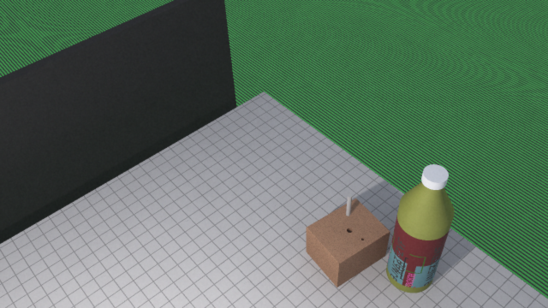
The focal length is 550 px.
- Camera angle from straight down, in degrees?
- 44°
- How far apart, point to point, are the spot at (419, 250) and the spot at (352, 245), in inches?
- 4 inches
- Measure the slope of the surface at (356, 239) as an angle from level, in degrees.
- 1°
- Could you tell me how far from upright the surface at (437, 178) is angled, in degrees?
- 88°
